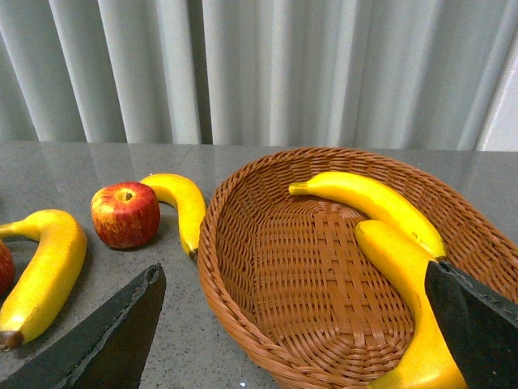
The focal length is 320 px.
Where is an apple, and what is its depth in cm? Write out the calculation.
Position in the image: (125, 207)
Endpoints: (120, 182), (131, 247)
Size in pixels = √((131 − 120)² + (247 − 182)²) = 66 px
Real size ≈ 7.6 cm
Depth = focal length × real size ÷ size in pixels = 320 × 7.6 ÷ 66 = 36.8 cm
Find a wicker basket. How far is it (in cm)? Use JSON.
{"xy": [290, 285], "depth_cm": 29.5}
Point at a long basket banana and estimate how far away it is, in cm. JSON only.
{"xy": [426, 365], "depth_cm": 18.8}
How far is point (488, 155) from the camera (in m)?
0.596
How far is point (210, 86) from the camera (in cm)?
59.2
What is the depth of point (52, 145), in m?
0.637
